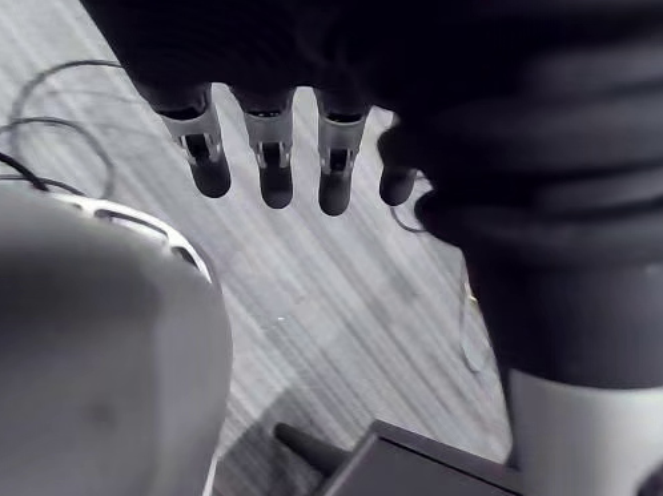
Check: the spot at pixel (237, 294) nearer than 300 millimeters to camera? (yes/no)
no

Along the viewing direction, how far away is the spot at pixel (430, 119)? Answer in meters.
approximately 0.053 meters

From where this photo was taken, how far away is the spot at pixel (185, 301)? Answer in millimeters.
approximately 161 millimeters

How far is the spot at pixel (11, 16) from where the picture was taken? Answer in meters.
approximately 0.475 meters

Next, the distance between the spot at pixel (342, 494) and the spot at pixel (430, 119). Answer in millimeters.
approximately 420 millimeters

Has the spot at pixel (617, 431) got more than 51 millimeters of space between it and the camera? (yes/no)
yes

